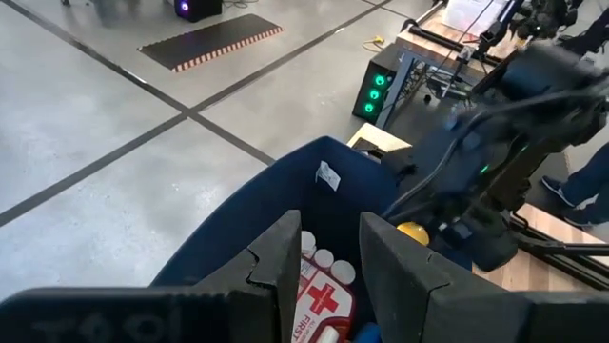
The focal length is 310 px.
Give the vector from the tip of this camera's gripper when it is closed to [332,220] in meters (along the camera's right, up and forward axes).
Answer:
(0.039, -0.068, 0.476)

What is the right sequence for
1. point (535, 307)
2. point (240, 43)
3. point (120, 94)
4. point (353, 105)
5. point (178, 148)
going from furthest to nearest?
point (240, 43)
point (353, 105)
point (120, 94)
point (178, 148)
point (535, 307)

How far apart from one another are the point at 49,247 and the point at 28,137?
0.843 metres

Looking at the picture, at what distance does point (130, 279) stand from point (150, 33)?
2587 millimetres

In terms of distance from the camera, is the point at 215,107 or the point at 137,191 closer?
the point at 137,191

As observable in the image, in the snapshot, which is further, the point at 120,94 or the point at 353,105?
the point at 353,105

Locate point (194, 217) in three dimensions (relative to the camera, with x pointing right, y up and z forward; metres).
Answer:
(-0.586, -0.226, 1.611)

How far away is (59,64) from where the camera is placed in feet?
7.766

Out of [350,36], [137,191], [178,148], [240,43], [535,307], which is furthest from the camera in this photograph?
[350,36]

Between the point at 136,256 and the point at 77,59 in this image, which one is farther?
the point at 77,59

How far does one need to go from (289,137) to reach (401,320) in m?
2.204

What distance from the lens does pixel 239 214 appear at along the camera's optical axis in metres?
0.422

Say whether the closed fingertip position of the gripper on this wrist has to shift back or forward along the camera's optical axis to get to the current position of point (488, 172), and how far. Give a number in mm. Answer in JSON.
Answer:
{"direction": "forward", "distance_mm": 205}

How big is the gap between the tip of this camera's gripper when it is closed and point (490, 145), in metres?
0.237

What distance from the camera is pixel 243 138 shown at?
2153 mm

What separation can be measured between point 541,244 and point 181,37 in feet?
10.876

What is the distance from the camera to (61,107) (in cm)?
203.3

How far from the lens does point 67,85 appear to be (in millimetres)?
2208

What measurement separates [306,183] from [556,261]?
67.8cm

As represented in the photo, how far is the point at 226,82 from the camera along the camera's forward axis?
8.641 ft

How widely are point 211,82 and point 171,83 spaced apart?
31.4 centimetres

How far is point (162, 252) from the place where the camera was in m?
1.448

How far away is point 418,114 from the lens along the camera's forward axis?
246.4cm

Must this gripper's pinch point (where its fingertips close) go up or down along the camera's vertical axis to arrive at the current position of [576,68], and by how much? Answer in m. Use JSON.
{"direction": "up", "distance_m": 0.113}

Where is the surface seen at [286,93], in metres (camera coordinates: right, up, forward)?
(-0.170, 0.695, 2.665)

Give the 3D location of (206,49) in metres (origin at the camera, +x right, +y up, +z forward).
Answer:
(-0.976, 1.214, 2.977)

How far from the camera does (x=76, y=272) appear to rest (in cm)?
131.4
